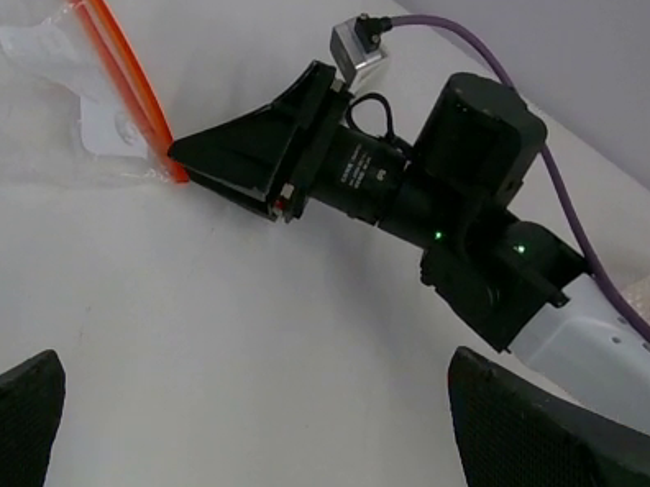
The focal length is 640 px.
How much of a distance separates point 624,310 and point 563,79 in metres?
0.51

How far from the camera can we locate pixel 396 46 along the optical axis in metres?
0.73

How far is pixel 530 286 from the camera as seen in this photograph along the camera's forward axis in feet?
1.29

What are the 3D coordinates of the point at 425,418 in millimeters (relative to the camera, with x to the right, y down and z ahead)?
(82, 144, 527)

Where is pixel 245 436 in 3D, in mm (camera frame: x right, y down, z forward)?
(-54, 132, 426)

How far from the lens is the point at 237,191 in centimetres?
48.3

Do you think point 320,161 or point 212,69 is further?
point 212,69

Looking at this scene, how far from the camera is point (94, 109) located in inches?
18.15

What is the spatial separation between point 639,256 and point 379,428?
20.54 inches

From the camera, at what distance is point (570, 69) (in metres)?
0.82

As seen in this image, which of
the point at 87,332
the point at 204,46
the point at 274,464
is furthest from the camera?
the point at 204,46

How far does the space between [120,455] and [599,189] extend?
715mm

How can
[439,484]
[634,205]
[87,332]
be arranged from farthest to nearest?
[634,205] > [439,484] > [87,332]

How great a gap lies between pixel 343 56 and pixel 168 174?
15.3cm

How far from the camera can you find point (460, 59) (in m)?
0.79

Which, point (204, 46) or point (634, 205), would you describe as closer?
point (204, 46)

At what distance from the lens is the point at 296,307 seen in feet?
1.62

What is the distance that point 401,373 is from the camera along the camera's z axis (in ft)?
1.74

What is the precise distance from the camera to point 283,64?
606mm

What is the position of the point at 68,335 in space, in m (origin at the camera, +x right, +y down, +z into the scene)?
(-0.160, 0.057, 0.383)

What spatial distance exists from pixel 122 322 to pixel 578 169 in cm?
65.3

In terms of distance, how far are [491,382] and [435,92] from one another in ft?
2.11

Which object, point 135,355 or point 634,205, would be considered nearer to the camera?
point 135,355
